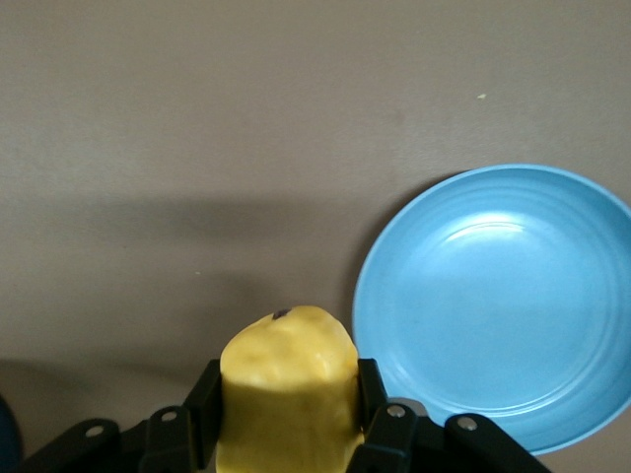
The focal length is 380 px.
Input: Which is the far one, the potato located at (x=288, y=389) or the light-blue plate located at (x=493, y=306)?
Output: light-blue plate
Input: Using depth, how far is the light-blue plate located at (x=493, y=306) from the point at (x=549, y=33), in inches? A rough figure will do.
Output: 7
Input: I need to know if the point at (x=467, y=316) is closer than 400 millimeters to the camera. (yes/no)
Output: yes
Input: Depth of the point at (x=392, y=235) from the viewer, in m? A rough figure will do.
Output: 0.24
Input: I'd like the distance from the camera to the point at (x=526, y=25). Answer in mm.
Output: 244
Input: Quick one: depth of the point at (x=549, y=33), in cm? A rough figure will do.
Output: 24
